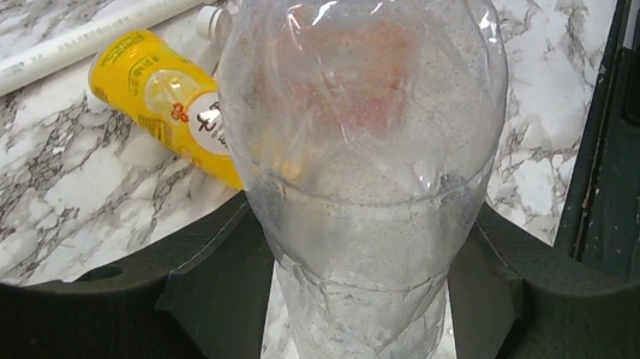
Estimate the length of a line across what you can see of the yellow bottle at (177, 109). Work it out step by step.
Actual size ~ 6.2 cm
Opposite edges: (157, 138), (205, 72)
Apparent size = sqrt((205 - 157)**2 + (138 - 72)**2) = 82 px
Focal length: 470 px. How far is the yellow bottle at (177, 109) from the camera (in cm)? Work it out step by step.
Distance = focal length * actual size / apparent size = 470 * 6.2 / 82 = 35.5 cm
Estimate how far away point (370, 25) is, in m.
0.078
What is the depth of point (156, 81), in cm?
34.3
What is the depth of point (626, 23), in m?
0.571
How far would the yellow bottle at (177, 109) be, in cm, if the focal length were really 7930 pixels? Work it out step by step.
Distance = focal length * actual size / apparent size = 7930 * 6.2 / 82 = 599.6 cm
